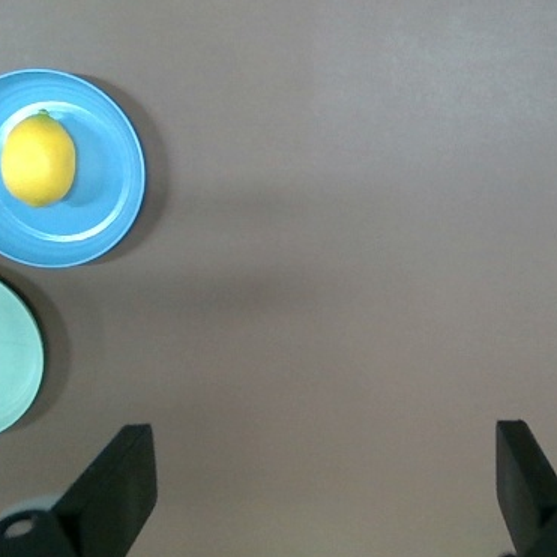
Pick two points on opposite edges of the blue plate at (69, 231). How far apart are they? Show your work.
Actual size ≈ 19.6 cm
Edges: (45, 69), (45, 266)
Apparent size = 266 − 69 = 197 px
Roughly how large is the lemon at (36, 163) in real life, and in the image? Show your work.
Actual size ≈ 7.3 cm
Edges: (9, 191), (67, 134)
Apparent size = √((67 − 9)² + (191 − 134)²) = 81 px
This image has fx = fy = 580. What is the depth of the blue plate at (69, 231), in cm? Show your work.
Depth = focal length × actual size ÷ apparent size = 580 × 19.6 ÷ 197 = 57.7 cm
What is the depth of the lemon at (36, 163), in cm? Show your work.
Depth = focal length × actual size ÷ apparent size = 580 × 7.3 ÷ 81 = 52.3 cm
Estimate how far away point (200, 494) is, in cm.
65.3
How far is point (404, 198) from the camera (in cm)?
60.5
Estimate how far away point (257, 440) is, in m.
0.64
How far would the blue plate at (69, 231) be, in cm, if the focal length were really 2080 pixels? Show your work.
Depth = focal length × actual size ÷ apparent size = 2080 × 19.6 ÷ 197 = 206.9 cm
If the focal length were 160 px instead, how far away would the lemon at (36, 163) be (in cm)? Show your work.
Depth = focal length × actual size ÷ apparent size = 160 × 7.3 ÷ 81 = 14.4 cm
